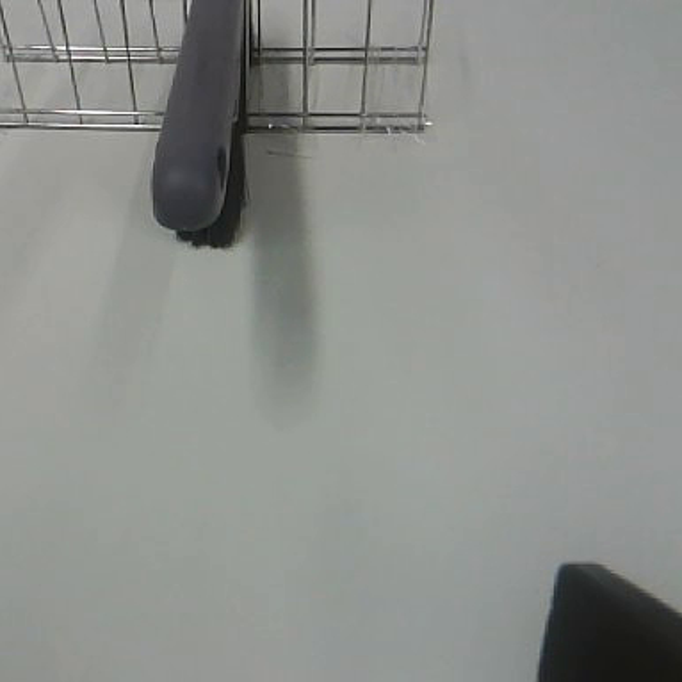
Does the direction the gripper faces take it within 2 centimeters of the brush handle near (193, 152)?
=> No.
